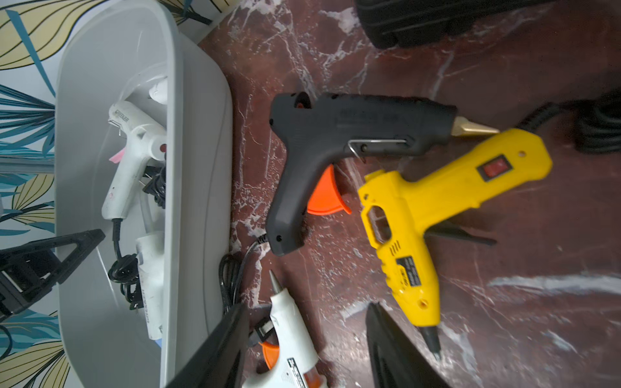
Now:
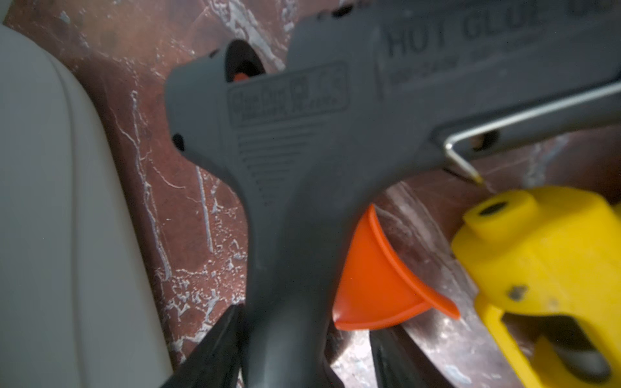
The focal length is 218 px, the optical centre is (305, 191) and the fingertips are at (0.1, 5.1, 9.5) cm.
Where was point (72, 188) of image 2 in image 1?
[220, 131]
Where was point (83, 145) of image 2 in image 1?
[226, 114]
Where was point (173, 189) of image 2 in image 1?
[256, 144]
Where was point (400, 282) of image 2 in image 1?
[338, 197]
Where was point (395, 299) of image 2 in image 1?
[331, 203]
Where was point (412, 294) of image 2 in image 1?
[337, 202]
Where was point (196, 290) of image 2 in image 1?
[252, 196]
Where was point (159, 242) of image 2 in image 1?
[241, 168]
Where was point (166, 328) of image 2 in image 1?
[231, 213]
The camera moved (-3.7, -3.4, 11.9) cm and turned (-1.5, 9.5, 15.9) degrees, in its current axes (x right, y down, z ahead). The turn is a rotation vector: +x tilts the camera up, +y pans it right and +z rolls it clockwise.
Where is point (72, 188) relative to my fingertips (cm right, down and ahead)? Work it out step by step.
Match in image 1: (220, 131)
Lens distortion: small
Without the rotation = (220, 131) rotated by (1.5, -9.5, -15.9) degrees = (159, 153)
Shift in x = 159 - 72 = 87 px
Pixels from centre = 159 - 305 = -146 px
Depth = (focal length · move right - pixels from centre · move ahead) / shift = (218 · (-3.7) - (-146) · 11.9) / 87 = (-806.6 - (-1737.4)) / 87 = 930.8 / 87 = 10.7 cm
Right of the camera = (x - centre x) · depth / focal length = (72 - 305) · 10.7 / 218 = -11.4 cm
Down from the camera = (y - centre y) · depth / focal length = (188 - 191) · 10.7 / 218 = -0.1 cm
Offset = (right, down, depth) - fingertips = (-11.4, -0.1, 10.7) - (0.1, 5.1, 9.5) = (-11.5, -5.2, 1.2) cm
Would closing now pinch that exact spot? no
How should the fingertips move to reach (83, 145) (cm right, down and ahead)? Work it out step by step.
Match in image 1: (226, 114)
Lens distortion: small
Without the rotation = (226, 114) rotated by (1.5, -9.5, -15.9) degrees = (160, 133)
Shift in x = 160 - 83 = 77 px
Pixels from centre = 160 - 305 = -145 px
Depth = (focal length · move right - pixels from centre · move ahead) / shift = (218 · (-3.7) - (-145) · 11.9) / 77 = (-806.6 - (-1725.5)) / 77 = 918.9 / 77 = 11.9 cm
Right of the camera ≈ -12.1 cm
Down from the camera ≈ -2.3 cm
Offset = (right, down, depth) - fingertips = (-12.1, -2.3, 11.9) - (0.1, 5.1, 9.5) = (-12.2, -7.4, 2.4) cm
Would closing now pinch that exact spot? no
